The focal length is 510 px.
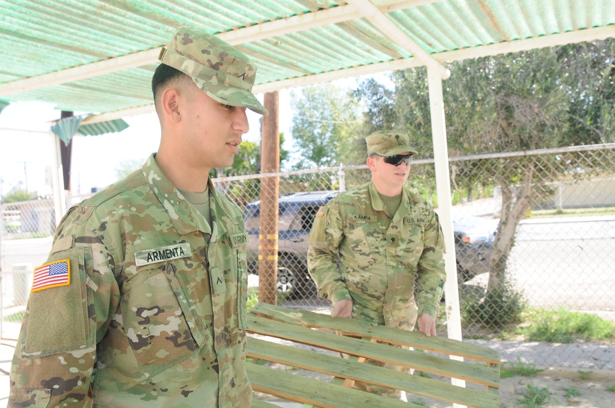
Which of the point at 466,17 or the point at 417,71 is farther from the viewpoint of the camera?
the point at 417,71

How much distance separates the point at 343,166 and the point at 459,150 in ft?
7.10

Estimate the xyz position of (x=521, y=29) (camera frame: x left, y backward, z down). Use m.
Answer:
(-1.48, -3.53, -1.21)

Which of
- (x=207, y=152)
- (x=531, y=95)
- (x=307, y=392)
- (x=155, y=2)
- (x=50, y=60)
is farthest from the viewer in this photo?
(x=531, y=95)

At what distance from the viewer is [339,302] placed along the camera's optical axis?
3.17 meters

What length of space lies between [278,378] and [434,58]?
265 cm

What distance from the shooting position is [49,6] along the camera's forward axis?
115 inches

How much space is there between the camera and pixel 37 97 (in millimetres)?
4754

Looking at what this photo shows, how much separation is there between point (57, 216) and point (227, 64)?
4476 mm

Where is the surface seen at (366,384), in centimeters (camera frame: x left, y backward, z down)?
(-35, -299, 106)

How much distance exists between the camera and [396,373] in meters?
2.72

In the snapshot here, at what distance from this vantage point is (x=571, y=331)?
6203mm

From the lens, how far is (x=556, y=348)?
5.83 metres

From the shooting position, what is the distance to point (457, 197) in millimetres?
7340

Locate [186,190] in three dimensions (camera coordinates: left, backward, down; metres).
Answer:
(0.38, -1.60, -0.04)

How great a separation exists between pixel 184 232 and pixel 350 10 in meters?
2.05

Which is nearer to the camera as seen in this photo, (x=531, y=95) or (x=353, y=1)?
(x=353, y=1)

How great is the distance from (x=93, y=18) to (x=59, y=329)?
2471 millimetres

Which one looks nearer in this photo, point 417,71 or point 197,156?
point 197,156

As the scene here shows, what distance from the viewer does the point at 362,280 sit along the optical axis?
3.29 m

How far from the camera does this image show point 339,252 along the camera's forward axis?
3.53 metres

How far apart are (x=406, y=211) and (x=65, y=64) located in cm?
277

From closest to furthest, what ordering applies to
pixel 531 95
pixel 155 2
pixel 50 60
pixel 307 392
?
1. pixel 307 392
2. pixel 155 2
3. pixel 50 60
4. pixel 531 95
